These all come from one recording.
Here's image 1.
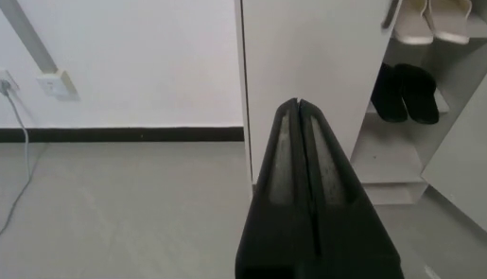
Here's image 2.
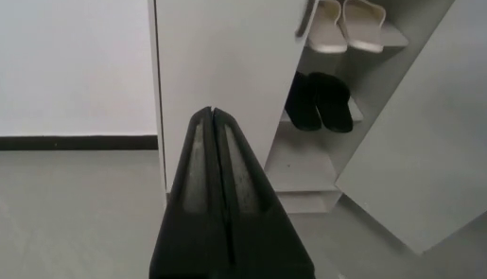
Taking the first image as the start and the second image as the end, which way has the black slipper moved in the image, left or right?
left
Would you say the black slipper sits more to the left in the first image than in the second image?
no
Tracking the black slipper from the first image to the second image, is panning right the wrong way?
yes
